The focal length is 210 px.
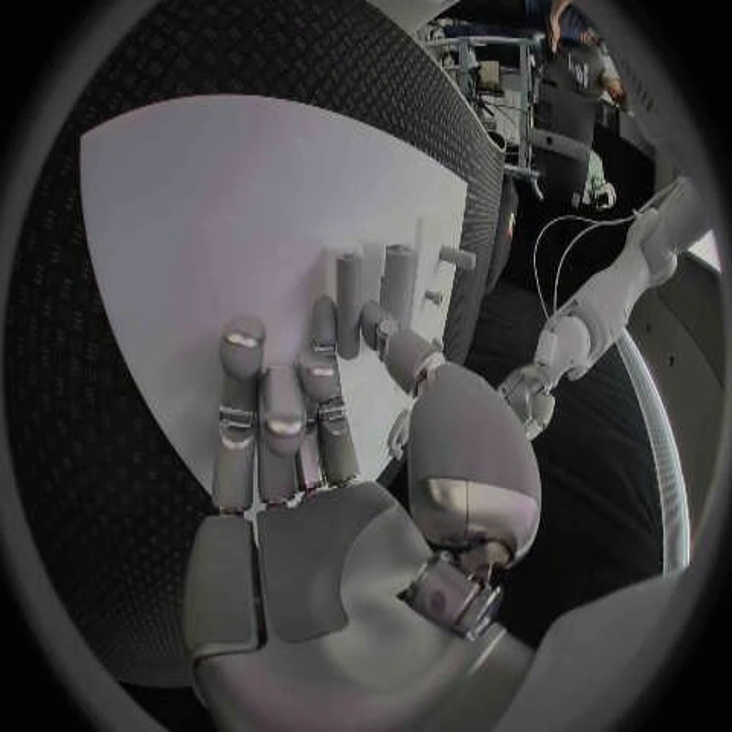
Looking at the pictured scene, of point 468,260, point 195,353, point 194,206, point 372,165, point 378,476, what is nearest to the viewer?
point 194,206

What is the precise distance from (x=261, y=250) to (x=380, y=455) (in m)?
0.29

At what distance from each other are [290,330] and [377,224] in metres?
0.09

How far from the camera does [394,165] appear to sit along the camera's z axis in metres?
0.13

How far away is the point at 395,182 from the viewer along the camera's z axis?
135 millimetres

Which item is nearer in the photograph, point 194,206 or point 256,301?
point 194,206

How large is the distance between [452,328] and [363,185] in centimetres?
35.5

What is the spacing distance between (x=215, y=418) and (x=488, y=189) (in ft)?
1.94

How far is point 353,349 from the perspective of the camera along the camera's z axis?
0.13 metres

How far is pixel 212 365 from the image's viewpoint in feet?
0.29

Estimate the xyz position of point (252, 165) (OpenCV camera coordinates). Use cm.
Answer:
(-4.9, -7.2, 6.8)

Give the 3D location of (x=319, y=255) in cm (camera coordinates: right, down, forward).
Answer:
(-2.4, -5.3, 11.4)

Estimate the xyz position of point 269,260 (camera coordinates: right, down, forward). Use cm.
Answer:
(-4.6, -4.3, 9.2)

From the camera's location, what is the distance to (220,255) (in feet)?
0.24

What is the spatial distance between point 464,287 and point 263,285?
415mm

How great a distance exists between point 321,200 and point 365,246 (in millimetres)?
45

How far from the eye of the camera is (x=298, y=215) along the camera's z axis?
9.4cm

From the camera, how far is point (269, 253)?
0.09 m

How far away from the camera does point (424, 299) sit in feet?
0.76

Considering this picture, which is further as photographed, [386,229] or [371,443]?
[371,443]

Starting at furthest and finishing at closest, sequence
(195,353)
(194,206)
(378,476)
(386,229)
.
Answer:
(378,476)
(386,229)
(195,353)
(194,206)

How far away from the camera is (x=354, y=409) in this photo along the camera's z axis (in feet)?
0.68

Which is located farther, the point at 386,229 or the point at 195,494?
the point at 386,229
